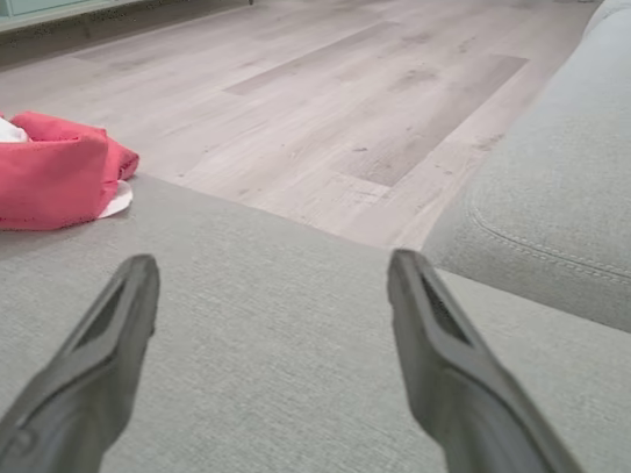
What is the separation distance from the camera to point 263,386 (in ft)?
0.86

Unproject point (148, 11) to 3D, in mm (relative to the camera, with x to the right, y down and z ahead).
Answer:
(-858, -1158, 2843)

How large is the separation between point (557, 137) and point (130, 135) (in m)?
1.16

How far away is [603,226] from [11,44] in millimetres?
2440

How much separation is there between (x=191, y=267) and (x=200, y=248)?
2.6 cm

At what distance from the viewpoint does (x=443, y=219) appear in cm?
56.2

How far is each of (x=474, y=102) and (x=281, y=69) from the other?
2.238ft

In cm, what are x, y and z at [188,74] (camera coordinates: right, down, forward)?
(-43.8, -55.8, 193.0)

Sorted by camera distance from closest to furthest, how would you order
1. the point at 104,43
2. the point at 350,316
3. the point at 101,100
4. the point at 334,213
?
the point at 350,316 < the point at 334,213 < the point at 101,100 < the point at 104,43

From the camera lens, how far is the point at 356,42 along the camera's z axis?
2349mm

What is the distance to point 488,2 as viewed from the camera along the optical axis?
3.08 meters

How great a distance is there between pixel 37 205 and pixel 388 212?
0.88 metres

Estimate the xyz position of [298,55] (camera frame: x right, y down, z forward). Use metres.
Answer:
(-0.068, -0.687, 2.153)

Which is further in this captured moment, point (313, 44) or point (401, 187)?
point (313, 44)

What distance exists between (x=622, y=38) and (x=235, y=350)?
95.7 centimetres

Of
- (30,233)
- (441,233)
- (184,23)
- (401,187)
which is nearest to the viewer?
(30,233)

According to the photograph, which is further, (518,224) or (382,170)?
(382,170)

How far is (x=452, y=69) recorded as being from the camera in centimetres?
203.9

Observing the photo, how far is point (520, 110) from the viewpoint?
5.568ft

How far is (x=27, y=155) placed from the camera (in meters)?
0.35

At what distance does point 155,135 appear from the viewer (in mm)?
1485

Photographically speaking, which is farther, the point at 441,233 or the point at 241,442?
the point at 441,233

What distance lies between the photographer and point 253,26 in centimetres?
255.5
